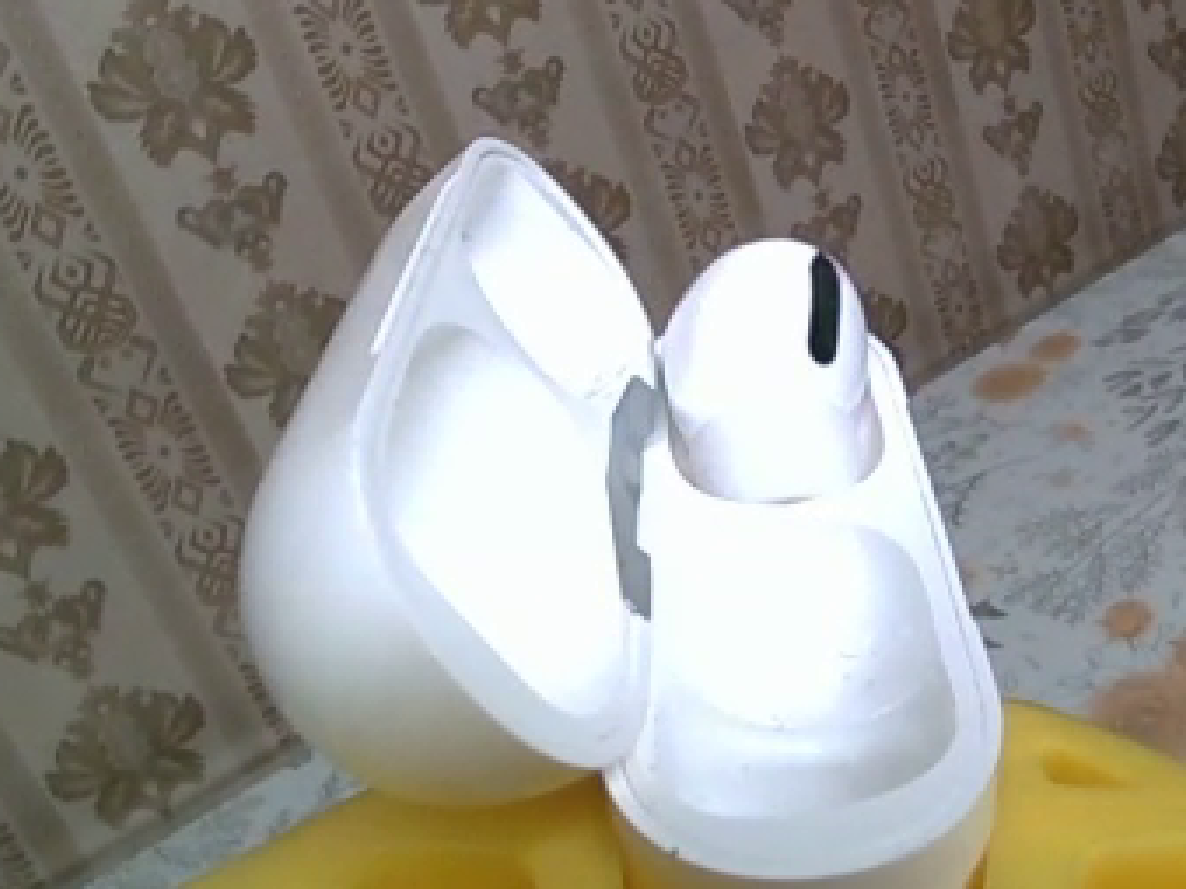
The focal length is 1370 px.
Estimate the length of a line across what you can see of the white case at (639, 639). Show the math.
Actual span ≈ 3.9 cm
Opposite edges: (280, 446), (989, 827)
Apparent span = √((989 − 280)² + (827 − 446)²) = 805 px
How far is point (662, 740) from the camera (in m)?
0.071
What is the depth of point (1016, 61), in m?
0.812
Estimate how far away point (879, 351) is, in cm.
10.4
